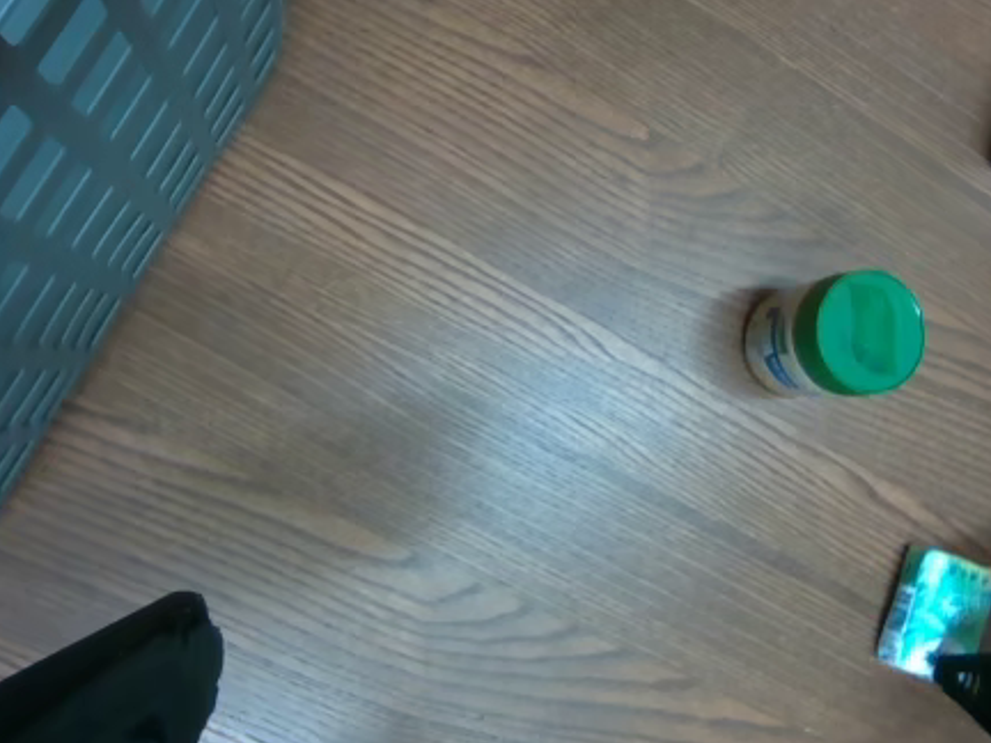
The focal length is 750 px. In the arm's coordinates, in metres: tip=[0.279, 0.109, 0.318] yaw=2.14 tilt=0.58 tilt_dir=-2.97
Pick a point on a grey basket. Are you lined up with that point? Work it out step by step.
Grey basket: at (53, 76)
Where the gripper would land: (428, 473)
Gap right in the image ≈ -0.110 m
Gap up in the image ≈ 0.116 m
Image right, in the arm's axes = (cos(yaw), sin(yaw)) = (cos(2.14), sin(2.14)) = (-0.539, 0.842)
Image up, in the arm's axes = (-sin(yaw), cos(yaw)) = (-0.842, -0.539)
Move = gap right × image right + gap up × image up = -0.110 × (-0.539, 0.842) + 0.116 × (-0.842, -0.539) = (-0.038, -0.155) m
New position = tip + move = (0.279, 0.109) + (-0.038, -0.155) = (0.241, -0.046) m
Distance to move = √((-0.038)² + (-0.155)²) = 0.160 m
Lined up (within 0.02 m)? 0.160 ≥ 0.02, so no
